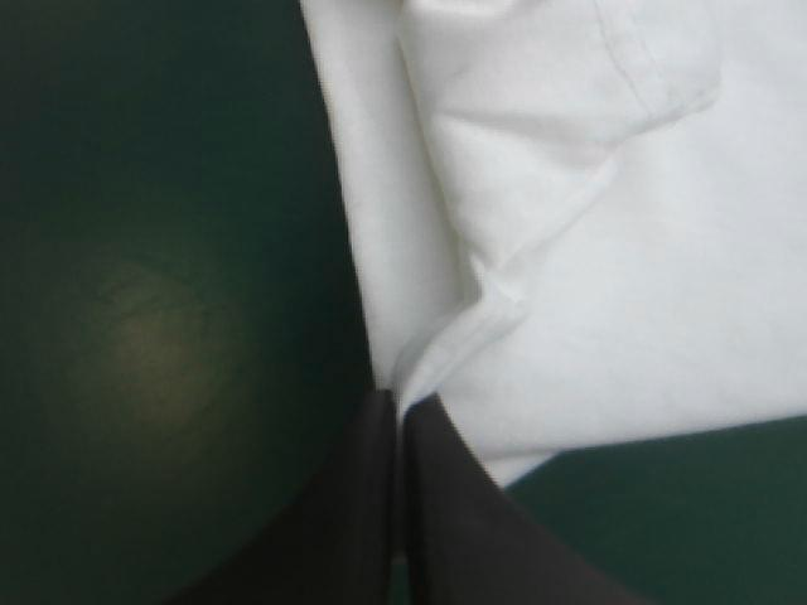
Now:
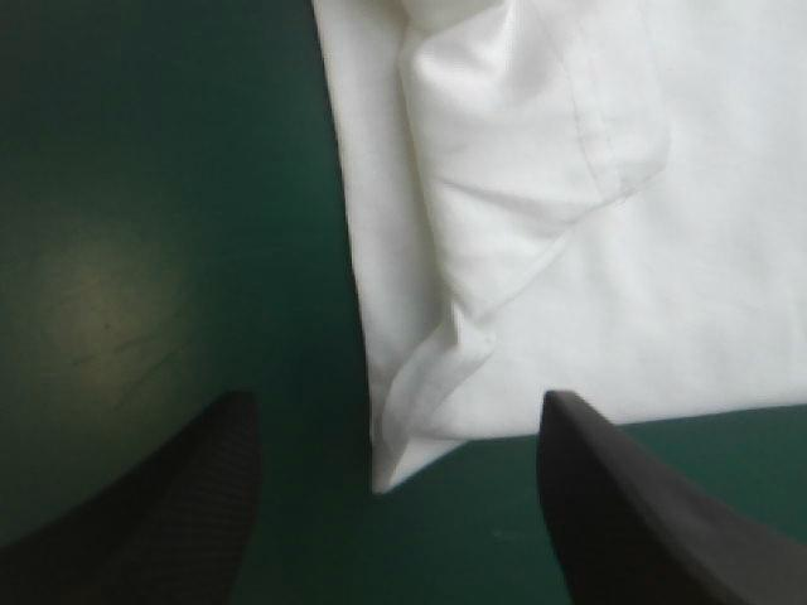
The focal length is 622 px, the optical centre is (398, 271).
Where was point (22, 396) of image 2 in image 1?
[79, 496]
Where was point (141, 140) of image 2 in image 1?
[164, 227]
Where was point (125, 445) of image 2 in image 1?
[185, 534]
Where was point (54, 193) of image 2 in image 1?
[85, 291]
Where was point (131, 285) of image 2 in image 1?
[171, 374]
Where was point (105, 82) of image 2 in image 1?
[121, 174]
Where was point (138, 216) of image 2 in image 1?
[169, 304]
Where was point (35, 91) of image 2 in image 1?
[54, 192]
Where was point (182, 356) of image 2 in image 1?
[230, 439]
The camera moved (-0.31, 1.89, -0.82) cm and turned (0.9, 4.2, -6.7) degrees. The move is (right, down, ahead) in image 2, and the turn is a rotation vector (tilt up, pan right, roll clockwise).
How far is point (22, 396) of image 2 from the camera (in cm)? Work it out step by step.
In image 1: (79, 496)
Lens distortion: small
Without the rotation = (79, 496) rotated by (-0.9, -4.2, 6.7) degrees = (-9, 474)
Shift in y = 474 - 396 = 78 px
Pixels from centre = 474 - 271 = 203 px
Depth = (focal length * move down - pixels from centre * move ahead) / shift = (622 * 1.89 - 203 * (-0.82)) / 78 = (1175.58 - (-166.46)) / 78 = 1342.04 / 78 = 17.2 cm
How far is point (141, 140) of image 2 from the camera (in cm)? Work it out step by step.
In image 1: (164, 227)
Lens distortion: small
Without the rotation = (164, 227) rotated by (-0.9, -4.2, 6.7) degrees = (117, 205)
Shift in y = 205 - 140 = 65 px
Pixels from centre = 205 - 271 = -66 px
Depth = (focal length * move down - pixels from centre * move ahead) / shift = (622 * 1.89 - (-66) * (-0.82)) / 65 = (1175.58 - 54.12) / 65 = 1121.46 / 65 = 17.3 cm
